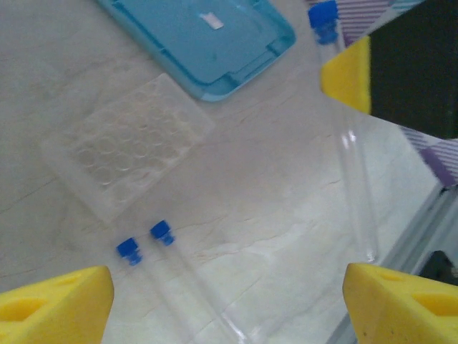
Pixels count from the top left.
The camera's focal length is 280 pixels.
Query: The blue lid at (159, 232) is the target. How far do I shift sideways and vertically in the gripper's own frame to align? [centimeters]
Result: Left by 5.6 cm, down by 7.9 cm
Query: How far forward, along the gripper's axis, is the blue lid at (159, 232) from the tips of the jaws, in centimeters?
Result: 12.6 cm
